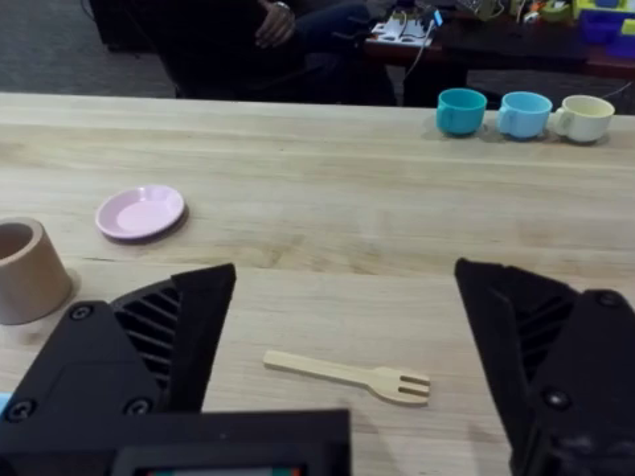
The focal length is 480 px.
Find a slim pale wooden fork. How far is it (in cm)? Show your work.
Pixel: (347, 374)
Endpoints: (264, 365), (429, 391)
Apparent size = sqrt((429 - 264)^2 + (391 - 365)^2) = 167 px
Physical size: about 11.2 cm
Depth = focal length * physical size / apparent size = 480 * 11.2 / 167 = 32.2 cm
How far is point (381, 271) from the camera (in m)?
0.406
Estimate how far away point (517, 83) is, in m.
2.677
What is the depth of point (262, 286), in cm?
39.2
